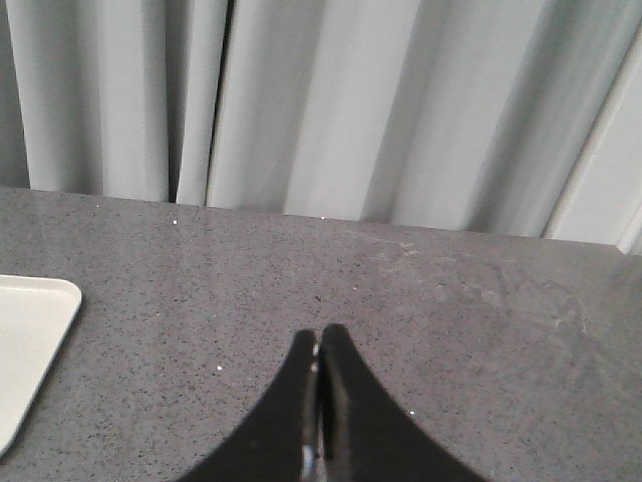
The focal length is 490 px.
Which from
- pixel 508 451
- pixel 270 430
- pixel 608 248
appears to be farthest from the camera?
pixel 608 248

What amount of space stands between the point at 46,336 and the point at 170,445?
0.562 ft

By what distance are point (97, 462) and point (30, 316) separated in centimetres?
18.3

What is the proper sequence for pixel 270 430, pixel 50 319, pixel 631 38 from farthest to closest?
pixel 631 38 > pixel 50 319 > pixel 270 430

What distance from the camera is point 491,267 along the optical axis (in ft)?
2.305

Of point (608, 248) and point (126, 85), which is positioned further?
point (608, 248)

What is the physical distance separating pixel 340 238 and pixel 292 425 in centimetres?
63.7

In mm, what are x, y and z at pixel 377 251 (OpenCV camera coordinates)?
(84, 31, 695)

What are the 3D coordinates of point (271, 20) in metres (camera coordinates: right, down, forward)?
(-0.057, -0.253, 0.603)

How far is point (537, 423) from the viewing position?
0.482m

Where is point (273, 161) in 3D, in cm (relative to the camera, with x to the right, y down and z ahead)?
(-6.6, -10.0, 72.5)

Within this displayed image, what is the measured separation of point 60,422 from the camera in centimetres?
41.0

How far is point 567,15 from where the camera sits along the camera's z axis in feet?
2.111

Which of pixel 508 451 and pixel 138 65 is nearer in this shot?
pixel 508 451

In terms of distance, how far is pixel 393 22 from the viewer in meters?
0.613

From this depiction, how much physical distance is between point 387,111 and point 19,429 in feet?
1.752

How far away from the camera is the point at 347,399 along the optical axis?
0.266 ft

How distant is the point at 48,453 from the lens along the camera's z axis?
387 millimetres

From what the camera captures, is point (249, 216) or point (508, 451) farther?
point (249, 216)

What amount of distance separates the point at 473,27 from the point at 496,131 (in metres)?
0.142

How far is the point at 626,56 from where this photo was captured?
66.9cm

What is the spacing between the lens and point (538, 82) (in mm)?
686

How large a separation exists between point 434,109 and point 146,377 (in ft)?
1.673
